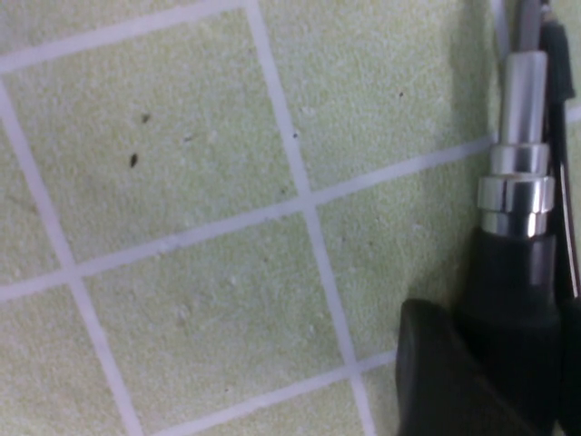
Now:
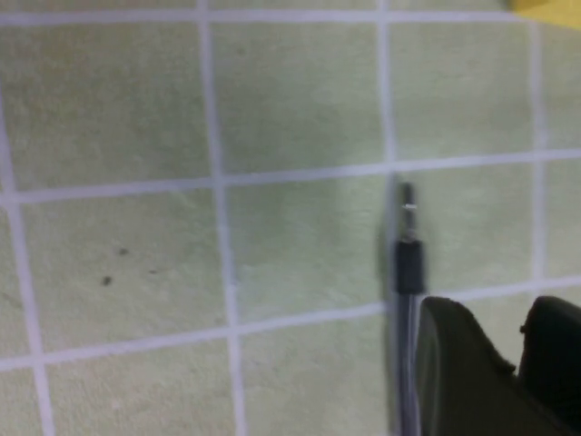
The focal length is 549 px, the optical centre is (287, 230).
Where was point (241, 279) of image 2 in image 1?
[305, 130]
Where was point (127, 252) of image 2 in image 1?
[150, 117]
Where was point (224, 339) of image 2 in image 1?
[298, 213]
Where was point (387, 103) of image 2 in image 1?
out of view
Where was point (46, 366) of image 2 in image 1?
[84, 279]
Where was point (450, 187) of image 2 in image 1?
out of view
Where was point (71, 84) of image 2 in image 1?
out of view
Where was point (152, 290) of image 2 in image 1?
[191, 163]
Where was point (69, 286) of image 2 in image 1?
[87, 174]
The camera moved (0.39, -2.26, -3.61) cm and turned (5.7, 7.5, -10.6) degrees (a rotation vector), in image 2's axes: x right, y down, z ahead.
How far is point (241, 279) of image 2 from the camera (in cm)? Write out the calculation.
Match in image 1: (305, 130)
Lens distortion: small
Without the rotation = (305, 130) rotated by (-5.7, -7.5, 10.6) degrees = (246, 184)
Parallax in y = 184 - 279 = -95 px
Pixels from centre = 184 - 230 = -46 px
Depth = (focal length · move down - pixels from centre · move ahead) / parallax = (549 · (-2.26) - (-46) · (-3.61)) / (-95) = (-1240.74 - 166.06) / (-95) = -1406.8 / (-95) = 14.8 cm
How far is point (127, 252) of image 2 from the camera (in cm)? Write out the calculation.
Match in image 1: (150, 117)
Lens distortion: small
Without the rotation = (150, 117) rotated by (-5.7, -7.5, 10.6) degrees = (93, 139)
Parallax in y = 139 - 252 = -113 px
Pixels from centre = 139 - 230 = -91 px
Depth = (focal length · move down - pixels from centre · move ahead) / parallax = (549 · (-2.26) - (-91) · (-3.61)) / (-113) = (-1240.74 - 328.51) / (-113) = -1569.25 / (-113) = 13.9 cm
